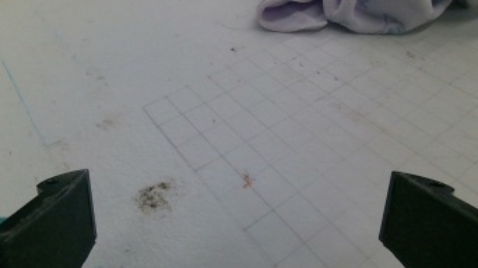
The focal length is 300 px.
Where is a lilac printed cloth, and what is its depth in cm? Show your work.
Position in the image: (288, 16)
Endpoints: (257, 16), (438, 16)
Apparent size = 438 - 257 = 181 px
Actual size ≈ 15.5 cm
Depth = focal length * actual size / apparent size = 300 * 15.5 / 181 = 25.7 cm
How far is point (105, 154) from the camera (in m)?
0.197
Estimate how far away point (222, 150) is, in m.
0.196
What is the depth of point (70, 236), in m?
0.080
